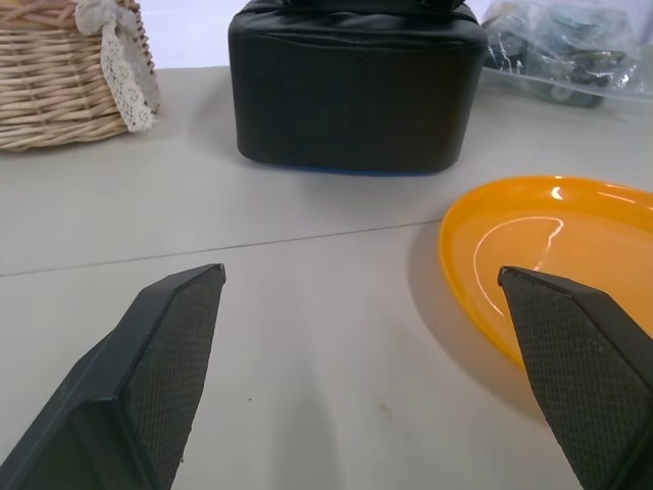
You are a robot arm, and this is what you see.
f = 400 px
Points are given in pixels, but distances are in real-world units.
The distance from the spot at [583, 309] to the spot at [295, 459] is 5.1 in.
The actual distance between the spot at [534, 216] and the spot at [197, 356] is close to 10.8 in.
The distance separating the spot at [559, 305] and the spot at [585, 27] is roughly 22.9 in.
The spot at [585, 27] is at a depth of 19.7 in.
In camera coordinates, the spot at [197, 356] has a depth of 3.2 in.
